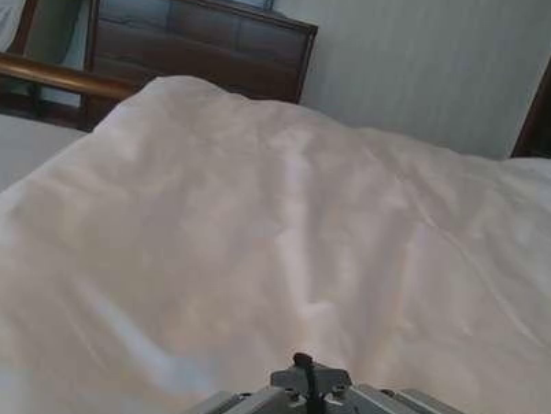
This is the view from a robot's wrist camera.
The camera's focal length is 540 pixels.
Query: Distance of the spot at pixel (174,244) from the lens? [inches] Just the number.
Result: 18.4
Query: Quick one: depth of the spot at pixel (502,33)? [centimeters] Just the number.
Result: 346.0
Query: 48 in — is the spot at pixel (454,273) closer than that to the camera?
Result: yes
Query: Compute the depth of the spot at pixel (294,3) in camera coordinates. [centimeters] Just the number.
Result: 331.5
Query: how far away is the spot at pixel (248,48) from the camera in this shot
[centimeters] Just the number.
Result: 290.8
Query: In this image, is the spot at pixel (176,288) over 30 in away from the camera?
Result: no
